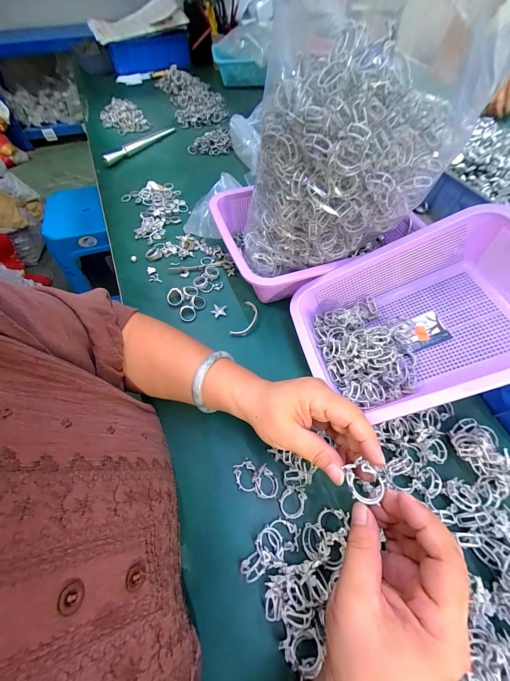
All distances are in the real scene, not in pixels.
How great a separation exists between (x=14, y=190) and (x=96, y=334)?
1762mm

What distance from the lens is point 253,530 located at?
26.5 cm

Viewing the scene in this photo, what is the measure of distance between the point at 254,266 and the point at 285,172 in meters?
0.132

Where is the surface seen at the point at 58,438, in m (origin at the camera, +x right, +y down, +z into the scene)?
(-0.125, 0.062, 0.169)

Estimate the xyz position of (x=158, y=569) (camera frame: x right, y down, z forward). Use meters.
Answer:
(-0.067, 0.158, 0.183)

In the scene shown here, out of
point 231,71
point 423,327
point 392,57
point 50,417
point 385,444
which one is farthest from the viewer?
point 231,71

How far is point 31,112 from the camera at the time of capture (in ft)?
5.823

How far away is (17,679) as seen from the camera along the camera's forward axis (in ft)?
0.386

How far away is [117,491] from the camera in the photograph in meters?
0.181

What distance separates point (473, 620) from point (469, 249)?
37.6cm

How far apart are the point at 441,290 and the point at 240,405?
1.019 feet

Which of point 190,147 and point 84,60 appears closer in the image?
point 190,147

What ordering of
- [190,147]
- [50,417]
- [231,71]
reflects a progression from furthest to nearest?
[231,71]
[190,147]
[50,417]

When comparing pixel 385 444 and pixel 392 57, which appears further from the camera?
pixel 385 444

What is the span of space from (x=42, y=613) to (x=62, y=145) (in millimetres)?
2610

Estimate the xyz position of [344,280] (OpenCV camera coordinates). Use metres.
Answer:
(0.119, -0.080, 0.352)

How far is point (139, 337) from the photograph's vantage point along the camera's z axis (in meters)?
0.291

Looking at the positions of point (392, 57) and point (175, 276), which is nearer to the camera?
point (392, 57)

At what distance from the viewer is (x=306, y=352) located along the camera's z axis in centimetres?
32.3

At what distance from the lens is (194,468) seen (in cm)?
29.6

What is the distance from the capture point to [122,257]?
458 mm

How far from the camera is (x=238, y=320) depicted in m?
0.403

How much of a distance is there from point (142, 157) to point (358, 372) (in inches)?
27.52
